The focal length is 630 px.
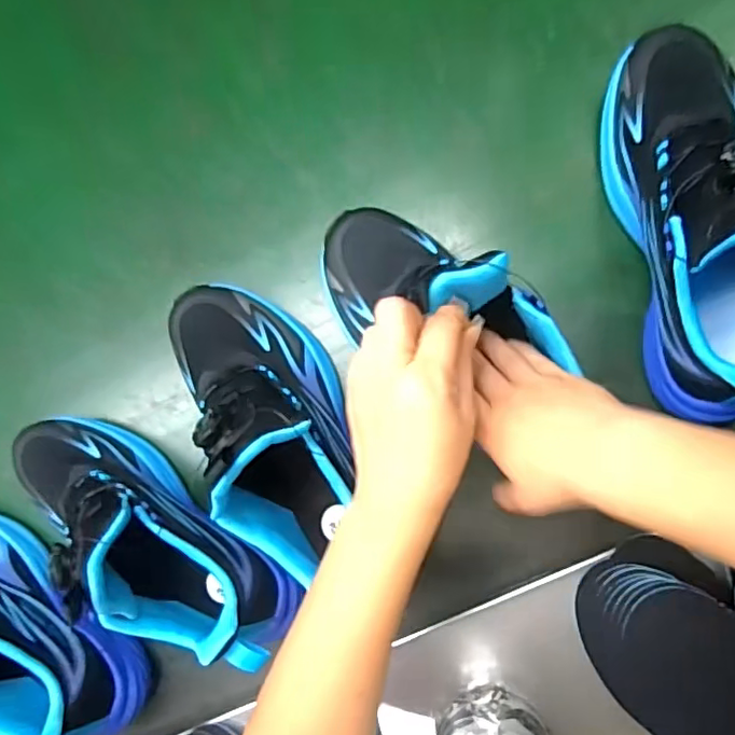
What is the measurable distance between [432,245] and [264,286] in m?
0.143

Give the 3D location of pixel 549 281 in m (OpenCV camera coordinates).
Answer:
(0.135, -0.056, 0.481)

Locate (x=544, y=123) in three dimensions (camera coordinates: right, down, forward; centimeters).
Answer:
(13.0, -16.7, 49.5)

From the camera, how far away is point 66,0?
22.24 inches

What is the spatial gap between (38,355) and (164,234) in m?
0.147

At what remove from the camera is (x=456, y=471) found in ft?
1.054

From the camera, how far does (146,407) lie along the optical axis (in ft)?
1.739

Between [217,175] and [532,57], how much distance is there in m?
0.248

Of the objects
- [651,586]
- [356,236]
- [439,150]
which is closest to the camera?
[651,586]

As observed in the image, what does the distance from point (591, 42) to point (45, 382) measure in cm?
49.1

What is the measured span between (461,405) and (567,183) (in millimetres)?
238

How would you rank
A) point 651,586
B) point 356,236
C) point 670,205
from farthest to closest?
point 356,236 > point 670,205 > point 651,586

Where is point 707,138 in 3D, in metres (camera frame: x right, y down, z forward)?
(0.193, -0.123, 0.382)

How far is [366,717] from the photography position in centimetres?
28.2

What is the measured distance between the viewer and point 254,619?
1.310 feet

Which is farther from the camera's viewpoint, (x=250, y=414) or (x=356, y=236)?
(x=356, y=236)

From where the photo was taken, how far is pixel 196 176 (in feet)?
1.749

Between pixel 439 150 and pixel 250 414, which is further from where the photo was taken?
pixel 439 150

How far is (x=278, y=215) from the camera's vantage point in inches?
20.73

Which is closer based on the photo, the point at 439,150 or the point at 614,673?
the point at 614,673

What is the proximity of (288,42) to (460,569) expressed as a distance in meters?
0.411

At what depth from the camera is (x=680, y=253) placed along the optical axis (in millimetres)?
360

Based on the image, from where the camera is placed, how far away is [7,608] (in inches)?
17.43
